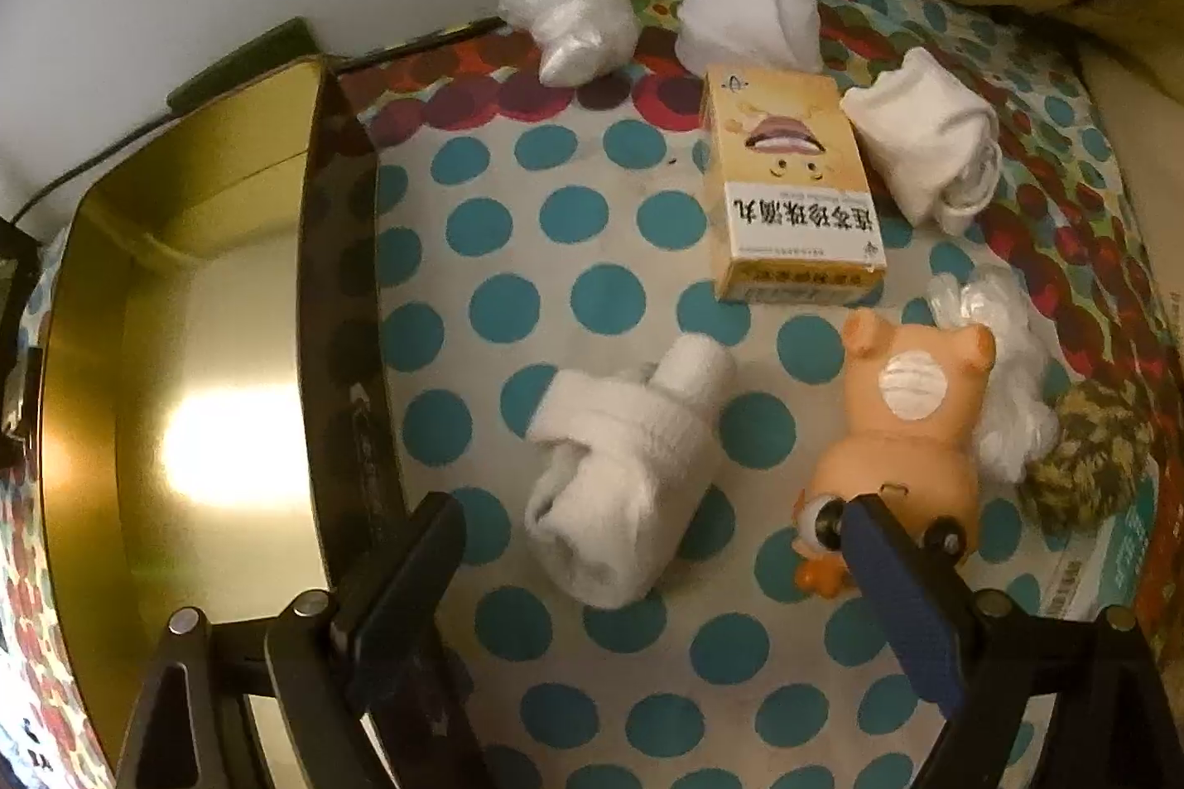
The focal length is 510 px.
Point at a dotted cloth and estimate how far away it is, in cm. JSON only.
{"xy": [576, 706], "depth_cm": 12.4}
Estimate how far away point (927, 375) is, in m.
0.116
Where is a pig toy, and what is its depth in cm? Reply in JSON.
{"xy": [900, 434], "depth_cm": 12.0}
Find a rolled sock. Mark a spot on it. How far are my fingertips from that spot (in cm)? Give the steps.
Where the fingertips would meet: at (649, 481), depth ≈ 13.1 cm
Rolled sock: at (626, 466), depth ≈ 11.1 cm
Ahead = object depth − fingertip depth = 11.1 − 13.1 = -2.0 cm
Right of the fingertips ≈ -0.5 cm
Down from the fingertips ≈ -0.9 cm
Straight-line distance = √(ahead² + right² + down²) = √((-2.0)² + (-0.5)² + (-0.9)²) = 2.2 cm
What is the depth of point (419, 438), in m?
0.146
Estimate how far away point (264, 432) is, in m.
0.136
